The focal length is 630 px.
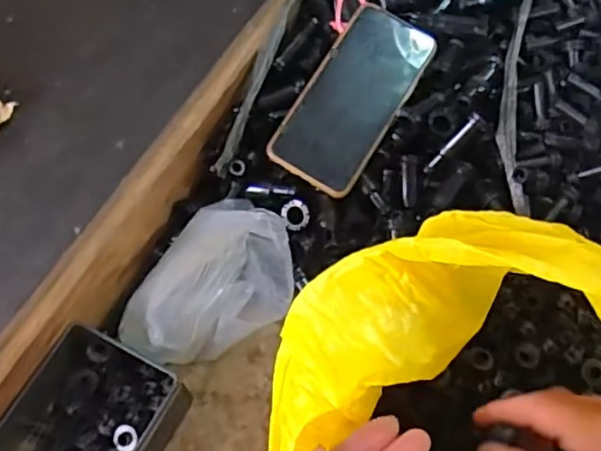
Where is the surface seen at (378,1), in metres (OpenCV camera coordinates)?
(0.072, -0.207, 0.578)

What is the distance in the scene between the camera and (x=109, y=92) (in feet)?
5.43

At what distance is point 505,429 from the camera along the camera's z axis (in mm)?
360

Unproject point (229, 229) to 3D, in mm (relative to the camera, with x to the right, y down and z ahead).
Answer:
(-51, 3, 456)

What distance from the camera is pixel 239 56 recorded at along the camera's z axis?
53.6 cm

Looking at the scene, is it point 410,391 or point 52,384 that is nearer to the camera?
point 410,391

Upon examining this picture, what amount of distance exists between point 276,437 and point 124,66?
149.6 cm

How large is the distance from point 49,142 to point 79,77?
19.4 cm

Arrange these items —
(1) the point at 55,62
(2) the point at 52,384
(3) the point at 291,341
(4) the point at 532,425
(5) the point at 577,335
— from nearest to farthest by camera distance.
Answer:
(4) the point at 532,425 → (3) the point at 291,341 → (5) the point at 577,335 → (2) the point at 52,384 → (1) the point at 55,62

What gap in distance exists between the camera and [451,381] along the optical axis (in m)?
0.44

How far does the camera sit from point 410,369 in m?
0.36

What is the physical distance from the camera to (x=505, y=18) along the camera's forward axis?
0.55 metres

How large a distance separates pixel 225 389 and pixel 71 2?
1.66m

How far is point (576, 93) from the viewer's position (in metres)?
0.51

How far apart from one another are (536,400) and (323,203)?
0.23 meters

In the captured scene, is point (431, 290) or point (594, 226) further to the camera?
point (594, 226)

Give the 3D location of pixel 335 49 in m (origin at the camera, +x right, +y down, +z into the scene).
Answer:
(0.031, -0.155, 0.552)

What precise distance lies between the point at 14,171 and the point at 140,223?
1.19 meters

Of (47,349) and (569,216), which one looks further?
(569,216)

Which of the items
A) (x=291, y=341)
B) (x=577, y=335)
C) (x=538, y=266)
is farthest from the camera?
(x=577, y=335)

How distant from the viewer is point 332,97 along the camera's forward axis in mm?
537

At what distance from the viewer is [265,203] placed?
1.769ft

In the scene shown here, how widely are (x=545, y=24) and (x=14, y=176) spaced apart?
4.418 feet
